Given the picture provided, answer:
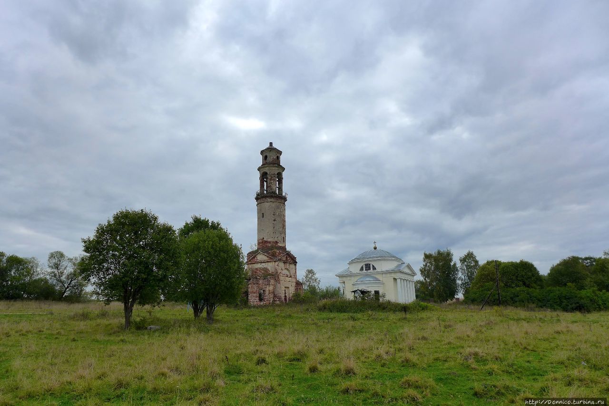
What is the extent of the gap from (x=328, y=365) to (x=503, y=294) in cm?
4566

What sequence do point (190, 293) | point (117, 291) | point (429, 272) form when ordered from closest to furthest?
1. point (117, 291)
2. point (190, 293)
3. point (429, 272)

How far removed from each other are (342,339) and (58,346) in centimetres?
1184

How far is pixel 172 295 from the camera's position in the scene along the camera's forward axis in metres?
23.3

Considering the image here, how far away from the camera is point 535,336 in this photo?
16.6m

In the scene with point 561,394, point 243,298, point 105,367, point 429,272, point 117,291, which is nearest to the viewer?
point 561,394

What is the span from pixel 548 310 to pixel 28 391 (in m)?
45.9

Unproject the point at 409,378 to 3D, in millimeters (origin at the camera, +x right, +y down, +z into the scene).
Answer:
(2720, 4538, 9352)

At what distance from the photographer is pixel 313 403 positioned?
806 centimetres

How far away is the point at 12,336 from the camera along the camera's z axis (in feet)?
56.9

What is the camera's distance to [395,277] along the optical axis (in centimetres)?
5300

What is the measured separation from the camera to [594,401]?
757cm

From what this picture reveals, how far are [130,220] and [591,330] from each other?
25.8m

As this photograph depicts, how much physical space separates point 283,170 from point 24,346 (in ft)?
107

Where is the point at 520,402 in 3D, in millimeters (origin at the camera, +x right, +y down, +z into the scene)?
(4656, 4308, 7801)

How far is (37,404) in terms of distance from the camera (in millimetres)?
8094

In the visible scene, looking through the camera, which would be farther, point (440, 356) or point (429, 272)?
point (429, 272)

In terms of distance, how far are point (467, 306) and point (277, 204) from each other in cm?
2602

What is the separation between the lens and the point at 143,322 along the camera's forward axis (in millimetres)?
21047

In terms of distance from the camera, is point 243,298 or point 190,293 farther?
point 243,298

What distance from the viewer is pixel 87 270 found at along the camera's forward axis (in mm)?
19375

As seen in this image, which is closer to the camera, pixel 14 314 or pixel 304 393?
pixel 304 393

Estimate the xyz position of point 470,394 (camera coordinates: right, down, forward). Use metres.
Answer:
(3.95, 4.55, 8.60)
